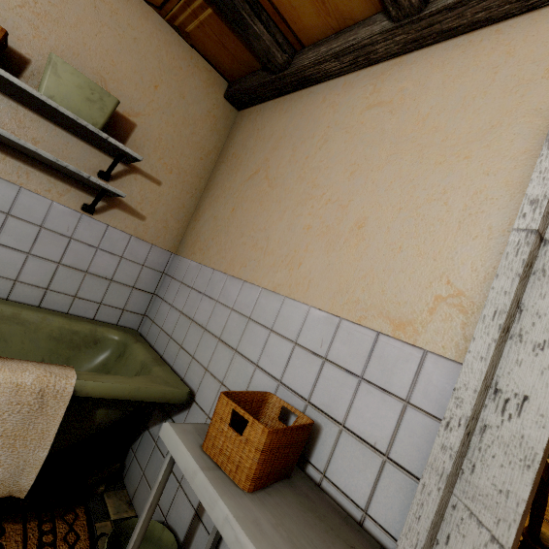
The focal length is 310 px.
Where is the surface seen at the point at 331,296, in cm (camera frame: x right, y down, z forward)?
(25, 10, 137)

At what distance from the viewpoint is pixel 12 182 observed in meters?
1.79

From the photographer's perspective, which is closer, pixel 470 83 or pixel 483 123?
pixel 483 123

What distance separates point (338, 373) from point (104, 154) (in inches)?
80.1

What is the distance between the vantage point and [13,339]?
5.99 ft

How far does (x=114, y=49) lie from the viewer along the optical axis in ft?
6.54

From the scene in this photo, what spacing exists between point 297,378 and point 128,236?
5.52 ft

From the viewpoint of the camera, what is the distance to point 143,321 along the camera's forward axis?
248cm

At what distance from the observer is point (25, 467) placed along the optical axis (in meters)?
1.18

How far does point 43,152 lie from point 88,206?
0.50 meters

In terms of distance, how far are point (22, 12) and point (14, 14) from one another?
47 mm

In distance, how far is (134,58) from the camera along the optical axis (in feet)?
6.80

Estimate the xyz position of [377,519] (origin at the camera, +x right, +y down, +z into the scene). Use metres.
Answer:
(0.32, 0.76, 0.97)

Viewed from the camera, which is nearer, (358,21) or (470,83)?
(470,83)

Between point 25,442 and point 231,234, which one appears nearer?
point 25,442

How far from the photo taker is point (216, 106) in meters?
2.52

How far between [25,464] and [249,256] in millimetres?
1364

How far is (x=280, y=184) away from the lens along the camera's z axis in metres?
1.89

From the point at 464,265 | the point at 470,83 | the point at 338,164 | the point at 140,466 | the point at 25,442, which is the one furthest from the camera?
the point at 140,466

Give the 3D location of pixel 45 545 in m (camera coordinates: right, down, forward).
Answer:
(-1.04, 1.23, 1.37)

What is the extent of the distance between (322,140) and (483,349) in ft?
4.43

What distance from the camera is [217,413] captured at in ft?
3.30

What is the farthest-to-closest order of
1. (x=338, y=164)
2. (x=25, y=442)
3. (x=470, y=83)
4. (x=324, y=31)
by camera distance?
(x=324, y=31) > (x=338, y=164) > (x=470, y=83) > (x=25, y=442)
